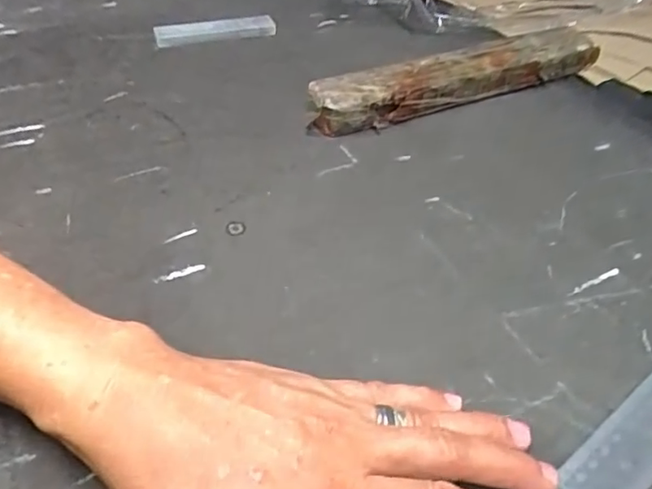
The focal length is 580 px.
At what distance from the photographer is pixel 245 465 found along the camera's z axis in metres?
0.209

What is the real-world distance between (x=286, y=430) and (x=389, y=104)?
0.963ft

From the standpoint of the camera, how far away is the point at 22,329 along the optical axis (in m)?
0.223

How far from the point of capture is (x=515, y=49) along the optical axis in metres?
0.496

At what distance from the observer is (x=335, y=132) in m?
0.445

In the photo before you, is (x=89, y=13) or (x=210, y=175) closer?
(x=210, y=175)

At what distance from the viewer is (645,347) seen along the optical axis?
315mm

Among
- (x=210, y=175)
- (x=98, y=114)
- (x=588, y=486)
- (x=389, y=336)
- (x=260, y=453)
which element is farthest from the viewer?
(x=98, y=114)

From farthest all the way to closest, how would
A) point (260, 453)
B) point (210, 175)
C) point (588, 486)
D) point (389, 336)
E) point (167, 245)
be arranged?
point (210, 175) → point (167, 245) → point (389, 336) → point (588, 486) → point (260, 453)

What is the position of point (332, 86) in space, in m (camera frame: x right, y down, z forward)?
(0.005, -0.119, 0.441)

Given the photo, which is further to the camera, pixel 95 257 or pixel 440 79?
pixel 440 79

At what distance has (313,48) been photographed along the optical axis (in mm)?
561

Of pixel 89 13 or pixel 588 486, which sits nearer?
pixel 588 486

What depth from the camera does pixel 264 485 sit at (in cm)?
20.6

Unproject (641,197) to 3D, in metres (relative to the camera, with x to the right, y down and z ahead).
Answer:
(0.220, -0.033, 0.407)

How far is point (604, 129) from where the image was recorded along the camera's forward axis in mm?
479

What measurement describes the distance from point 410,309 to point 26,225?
0.236 meters

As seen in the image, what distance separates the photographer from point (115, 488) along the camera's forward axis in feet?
0.679

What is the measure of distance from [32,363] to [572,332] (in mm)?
263

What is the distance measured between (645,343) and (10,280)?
315 mm

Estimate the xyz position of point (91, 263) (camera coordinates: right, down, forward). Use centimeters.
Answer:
(-13.3, 1.1, 33.0)

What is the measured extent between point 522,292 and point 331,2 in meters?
0.376

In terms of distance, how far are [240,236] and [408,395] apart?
0.151 m
